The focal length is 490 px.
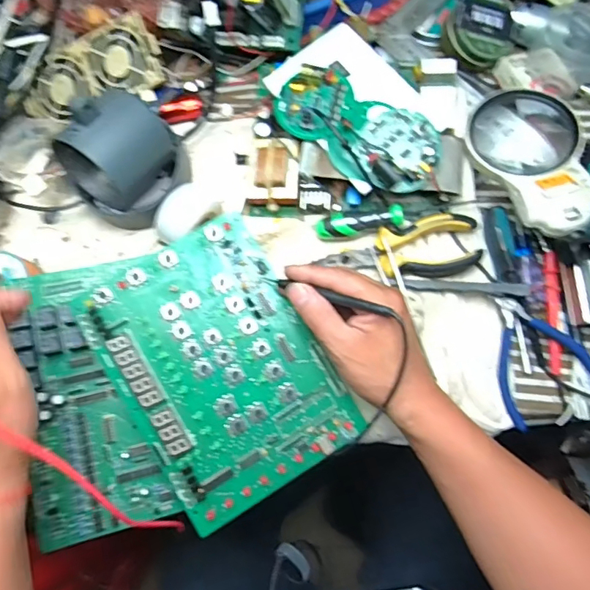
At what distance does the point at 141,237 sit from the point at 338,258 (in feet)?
0.643

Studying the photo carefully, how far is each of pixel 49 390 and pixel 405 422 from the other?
0.967 ft

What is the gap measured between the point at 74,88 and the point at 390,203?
0.326 metres

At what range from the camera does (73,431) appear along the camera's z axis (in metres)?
0.416

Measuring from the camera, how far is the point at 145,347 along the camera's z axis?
406 millimetres

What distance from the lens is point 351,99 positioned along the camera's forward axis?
0.440 metres

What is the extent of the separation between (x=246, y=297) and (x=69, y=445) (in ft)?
0.632

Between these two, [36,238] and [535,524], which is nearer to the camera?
[535,524]

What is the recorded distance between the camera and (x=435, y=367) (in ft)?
1.385

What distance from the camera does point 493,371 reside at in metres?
0.420

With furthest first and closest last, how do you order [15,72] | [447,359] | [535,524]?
[15,72] > [447,359] > [535,524]

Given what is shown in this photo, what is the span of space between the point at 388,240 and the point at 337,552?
900 millimetres

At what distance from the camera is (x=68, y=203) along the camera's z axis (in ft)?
1.654

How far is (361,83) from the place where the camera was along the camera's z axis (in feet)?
1.470

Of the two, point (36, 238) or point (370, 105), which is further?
point (36, 238)

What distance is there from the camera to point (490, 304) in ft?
1.413

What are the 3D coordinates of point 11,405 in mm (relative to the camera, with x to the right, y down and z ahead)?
(-165, 64, 286)

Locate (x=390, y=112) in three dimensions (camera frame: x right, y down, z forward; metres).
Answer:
(0.084, -0.160, 0.431)

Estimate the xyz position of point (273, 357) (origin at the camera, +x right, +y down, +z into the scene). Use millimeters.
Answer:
(-18, 52, 412)

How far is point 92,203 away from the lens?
1.547 feet

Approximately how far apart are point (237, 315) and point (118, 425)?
138mm

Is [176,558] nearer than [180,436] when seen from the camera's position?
No

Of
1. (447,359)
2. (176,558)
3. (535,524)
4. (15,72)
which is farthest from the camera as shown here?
(176,558)
